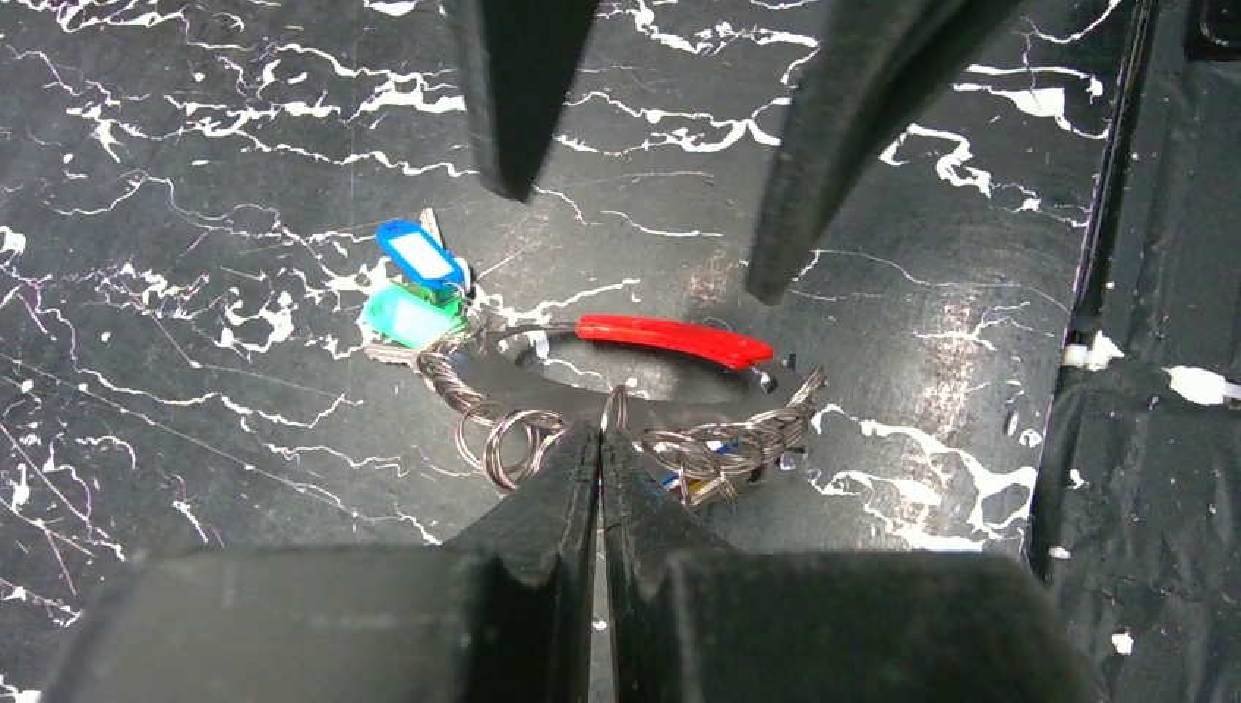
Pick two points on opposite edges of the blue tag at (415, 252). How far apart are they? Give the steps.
Actual span ≈ 4.4 cm
Opposite edges: (386, 222), (454, 291)
Span in pixels = sqrt((454 - 386)^2 + (291 - 222)^2) = 97 px
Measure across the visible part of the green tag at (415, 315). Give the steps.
Actual span ≈ 2.0 cm
Opposite edges: (400, 343), (424, 299)
Span in pixels = sqrt((424 - 400)^2 + (343 - 299)^2) = 50 px
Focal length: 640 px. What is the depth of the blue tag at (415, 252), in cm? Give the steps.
Depth = focal length * actual span / span in pixels = 640 * 4.4 / 97 = 29.0 cm
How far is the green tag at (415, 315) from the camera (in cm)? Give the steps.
Depth = focal length * actual span / span in pixels = 640 * 2.0 / 50 = 25.6 cm
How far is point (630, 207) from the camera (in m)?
0.27
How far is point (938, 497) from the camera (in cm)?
21.8
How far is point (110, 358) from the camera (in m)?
0.31
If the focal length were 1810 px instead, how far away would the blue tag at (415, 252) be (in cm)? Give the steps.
Depth = focal length * actual span / span in pixels = 1810 * 4.4 / 97 = 82.1 cm
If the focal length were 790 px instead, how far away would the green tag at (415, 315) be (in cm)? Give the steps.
Depth = focal length * actual span / span in pixels = 790 * 2.0 / 50 = 31.6 cm
